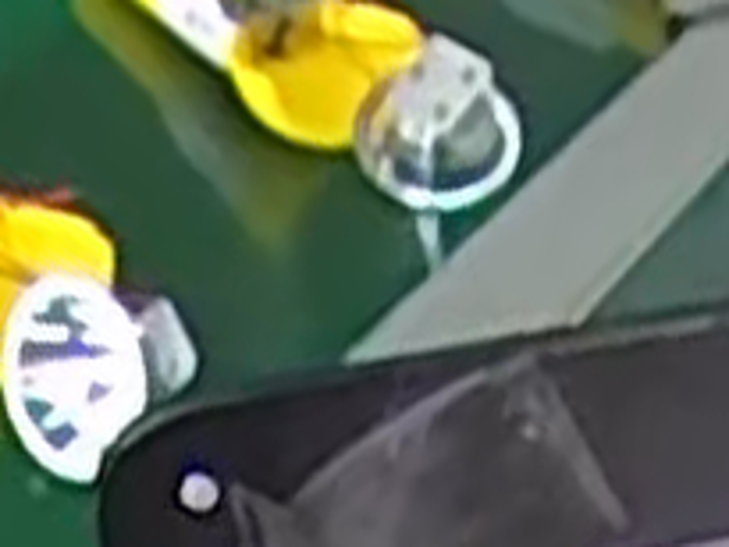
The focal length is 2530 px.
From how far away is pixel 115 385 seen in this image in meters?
0.585

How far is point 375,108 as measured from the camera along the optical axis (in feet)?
2.303

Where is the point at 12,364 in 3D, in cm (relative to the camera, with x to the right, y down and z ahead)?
(-8.1, 2.1, 60.0)

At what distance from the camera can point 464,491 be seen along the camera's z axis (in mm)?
330

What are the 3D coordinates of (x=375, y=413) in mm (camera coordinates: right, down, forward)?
(2, 19, 344)

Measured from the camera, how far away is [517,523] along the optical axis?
320mm

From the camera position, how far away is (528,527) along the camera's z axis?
1.048 ft

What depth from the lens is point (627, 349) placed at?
347mm

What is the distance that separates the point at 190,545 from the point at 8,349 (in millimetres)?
260

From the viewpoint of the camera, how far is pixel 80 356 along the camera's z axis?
0.589 metres

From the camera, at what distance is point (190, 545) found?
1.136 ft

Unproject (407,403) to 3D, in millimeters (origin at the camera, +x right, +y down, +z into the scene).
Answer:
(6, 18, 346)

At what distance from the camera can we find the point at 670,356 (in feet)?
1.131
